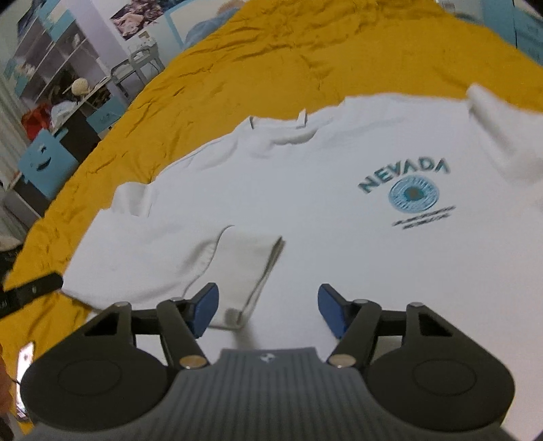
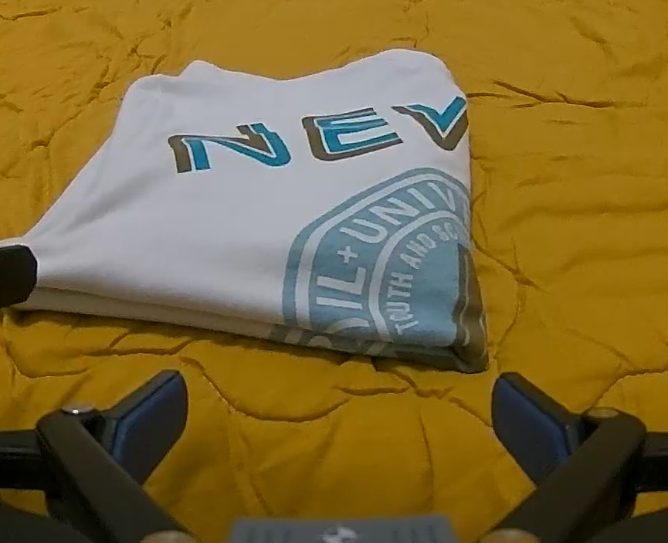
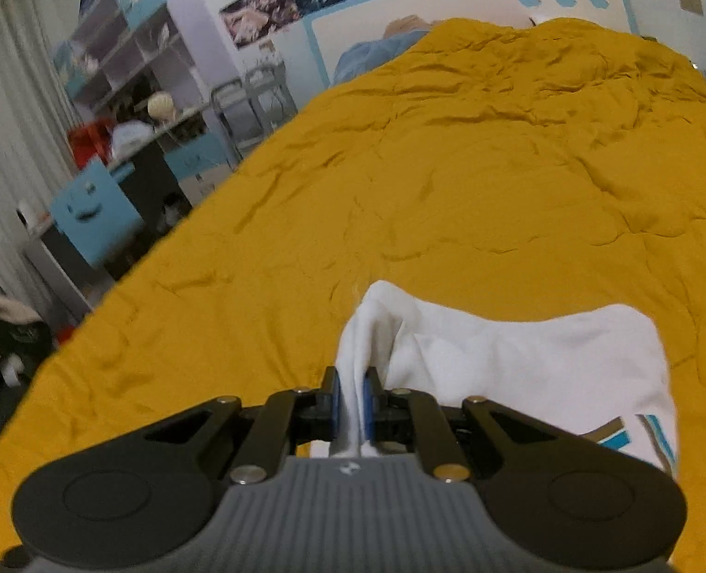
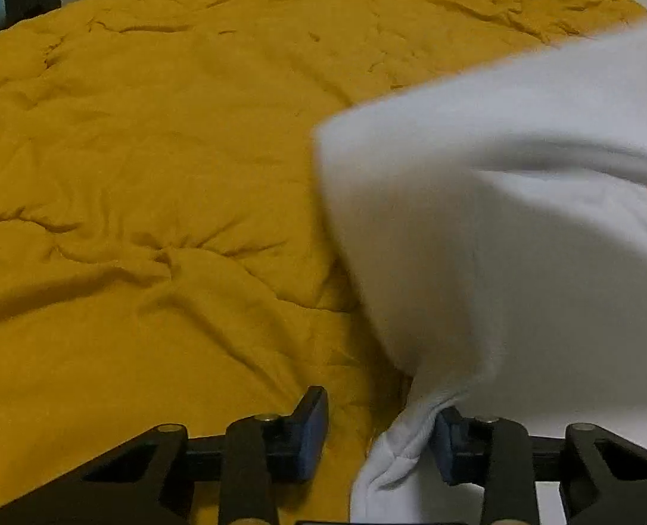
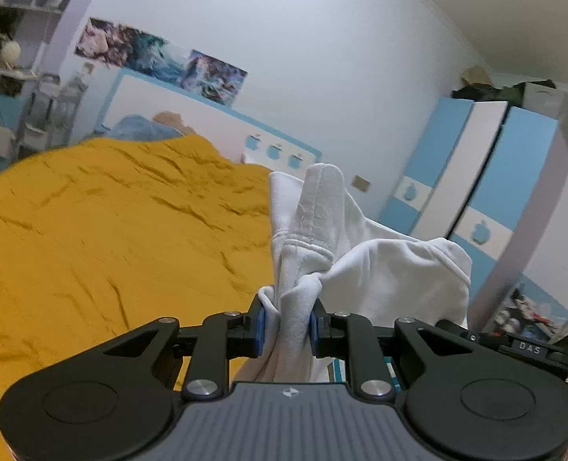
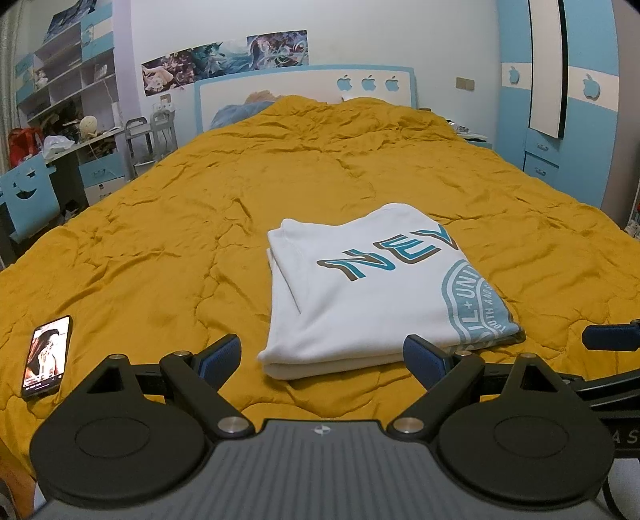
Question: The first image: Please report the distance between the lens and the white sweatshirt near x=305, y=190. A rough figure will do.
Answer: 25 centimeters

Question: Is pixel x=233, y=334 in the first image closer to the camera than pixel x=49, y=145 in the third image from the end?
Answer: yes

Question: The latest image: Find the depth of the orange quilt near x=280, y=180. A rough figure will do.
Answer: 80 centimeters

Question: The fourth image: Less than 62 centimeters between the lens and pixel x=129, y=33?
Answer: yes

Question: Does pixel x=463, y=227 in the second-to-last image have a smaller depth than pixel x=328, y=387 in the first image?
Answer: no

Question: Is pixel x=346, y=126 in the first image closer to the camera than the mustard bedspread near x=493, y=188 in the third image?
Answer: yes

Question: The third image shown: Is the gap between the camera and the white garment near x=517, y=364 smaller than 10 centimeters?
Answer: no

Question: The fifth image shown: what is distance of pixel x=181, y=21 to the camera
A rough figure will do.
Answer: 157 centimeters

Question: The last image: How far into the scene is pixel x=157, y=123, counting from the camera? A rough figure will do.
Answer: 160 centimeters

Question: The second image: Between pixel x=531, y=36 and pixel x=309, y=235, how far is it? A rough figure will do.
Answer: 48 centimeters

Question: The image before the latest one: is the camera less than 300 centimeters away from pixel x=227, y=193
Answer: yes

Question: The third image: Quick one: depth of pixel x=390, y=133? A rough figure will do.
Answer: 74 centimeters

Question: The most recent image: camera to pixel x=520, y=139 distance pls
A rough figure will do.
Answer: 179 centimeters

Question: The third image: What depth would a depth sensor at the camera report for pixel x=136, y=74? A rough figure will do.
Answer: 156 centimeters

